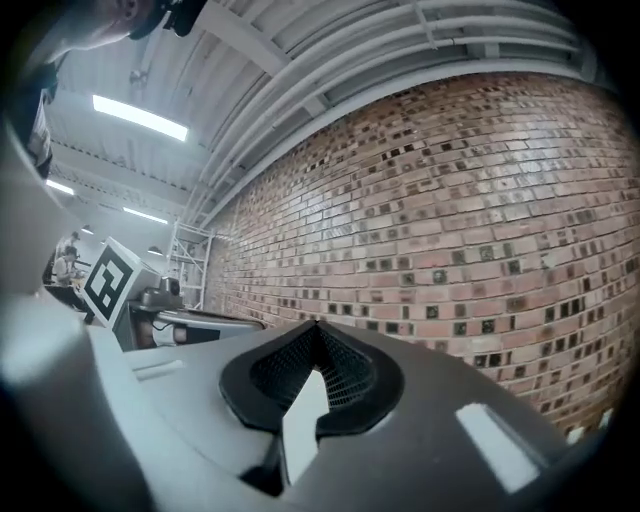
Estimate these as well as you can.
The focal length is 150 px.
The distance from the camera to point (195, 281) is 2.28 m.
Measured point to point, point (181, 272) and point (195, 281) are 0.30 m apart.
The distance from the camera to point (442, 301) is 0.41 m.
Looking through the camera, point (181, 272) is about 2.14 m away.
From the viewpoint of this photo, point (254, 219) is 1.37 m away.
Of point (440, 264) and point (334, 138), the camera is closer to point (440, 264).
